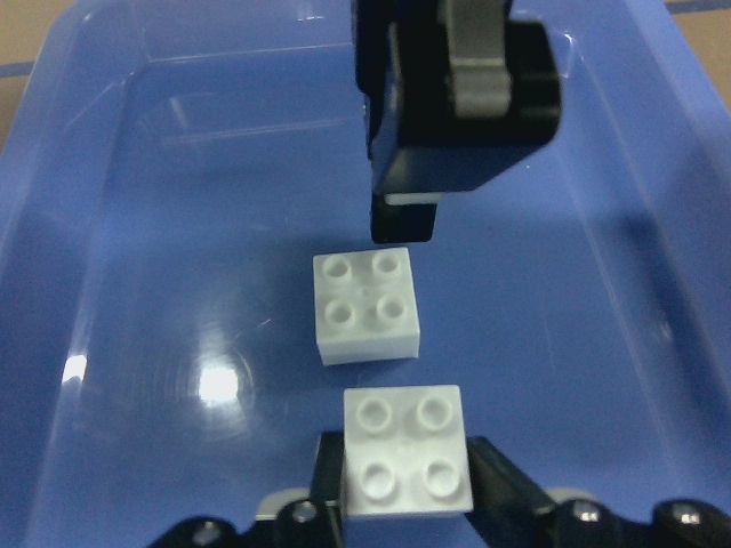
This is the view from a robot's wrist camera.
Prompt: Please determine how far apart the surface at (451,240) and the surface at (81,115) are. Use meters.
Response: 0.163

Prompt: What depth does the camera see the surface at (464,218) at? Use meters.
Response: 0.206

Prompt: Determine the distance from the surface at (87,115) to the surface at (572,184). Use meters.
Response: 0.205

Prompt: What depth would a depth sensor at the camera report for the surface at (451,240)? Use meters.
Response: 0.201

Prompt: What depth does the camera see the surface at (87,115) at? Use meters.
Response: 0.226

